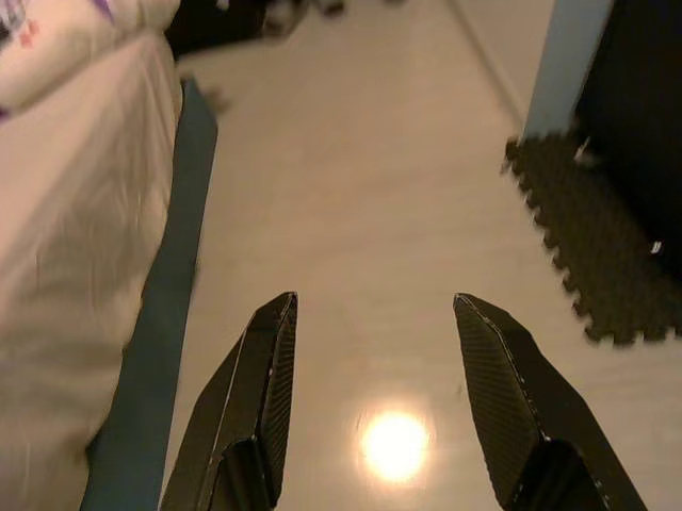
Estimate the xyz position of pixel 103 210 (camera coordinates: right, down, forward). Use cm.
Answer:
(-40.5, -7.3, 75.0)

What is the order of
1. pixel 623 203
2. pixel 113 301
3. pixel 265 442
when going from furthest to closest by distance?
pixel 623 203, pixel 113 301, pixel 265 442

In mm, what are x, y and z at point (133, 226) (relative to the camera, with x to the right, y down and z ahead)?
(-385, -49, 815)

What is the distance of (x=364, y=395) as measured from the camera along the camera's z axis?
841 mm

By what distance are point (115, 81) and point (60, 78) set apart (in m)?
0.148

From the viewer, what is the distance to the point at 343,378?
2.839ft

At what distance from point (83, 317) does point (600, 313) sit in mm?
894

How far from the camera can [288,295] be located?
107 mm

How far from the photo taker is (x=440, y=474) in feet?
2.459

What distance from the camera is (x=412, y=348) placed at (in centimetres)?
87.3

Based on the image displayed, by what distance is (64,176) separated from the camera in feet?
2.310

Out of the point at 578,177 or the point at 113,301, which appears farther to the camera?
the point at 578,177

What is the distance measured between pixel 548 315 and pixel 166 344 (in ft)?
2.503

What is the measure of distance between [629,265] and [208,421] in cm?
99.3

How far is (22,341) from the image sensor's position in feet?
1.854

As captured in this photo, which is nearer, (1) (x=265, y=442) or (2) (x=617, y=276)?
(1) (x=265, y=442)

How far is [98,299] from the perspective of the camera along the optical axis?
0.713 metres
